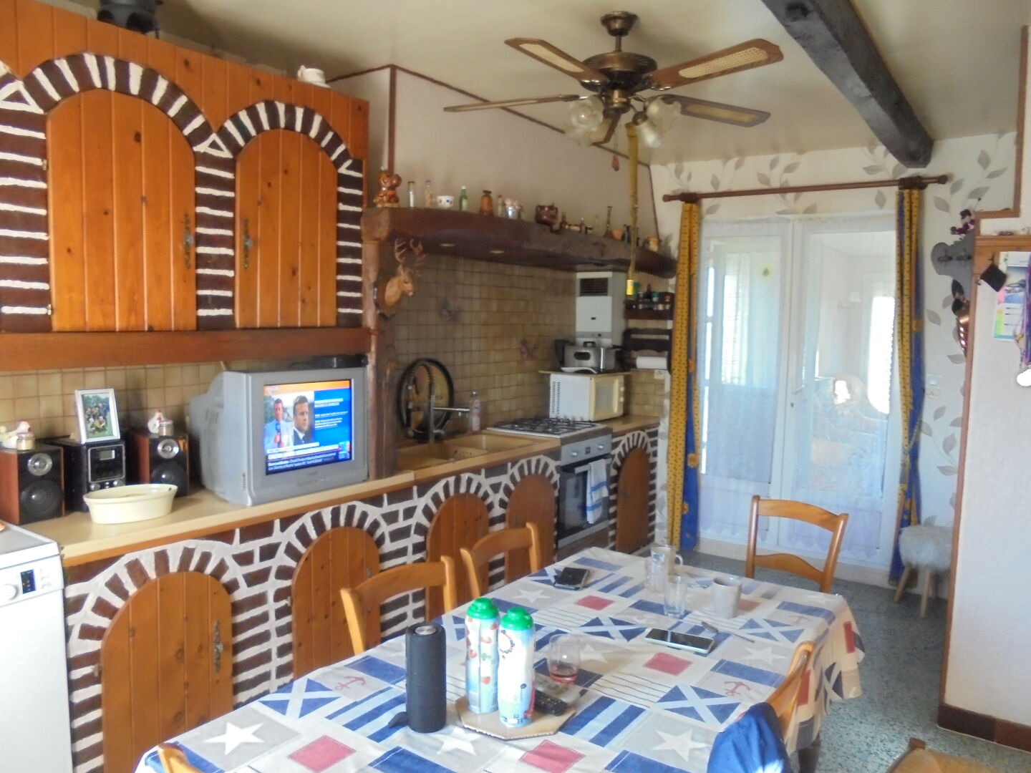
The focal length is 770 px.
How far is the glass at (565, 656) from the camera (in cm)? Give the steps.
Endpoints: (566, 633), (564, 685)
True span: about 12.0 cm
Apparent span = sqrt((566 - 564)^2 + (685 - 633)^2) = 52 px
Depth = focal length * true span / apparent span = 770 * 12.0 / 52 = 177.7 cm
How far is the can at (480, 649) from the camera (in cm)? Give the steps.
Endpoints: (482, 597), (482, 714)
True span: about 24.7 cm
Apparent span = 714 - 597 = 117 px
Depth = focal length * true span / apparent span = 770 * 24.7 / 117 = 162.6 cm
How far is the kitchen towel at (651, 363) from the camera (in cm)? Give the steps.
Endpoints: (635, 362), (667, 363)
True span: about 22.4 cm
Apparent span = sqrt((667 - 635)^2 + (363 - 362)^2) = 32 px
Depth = focal length * true span / apparent span = 770 * 22.4 / 32 = 539.0 cm
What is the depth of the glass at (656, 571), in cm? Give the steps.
Endpoints: (657, 558), (655, 592)
True span: about 10.5 cm
Apparent span = sqrt((657 - 655)^2 + (592 - 558)^2) = 34 px
Depth = focal length * true span / apparent span = 770 * 10.5 / 34 = 237.8 cm
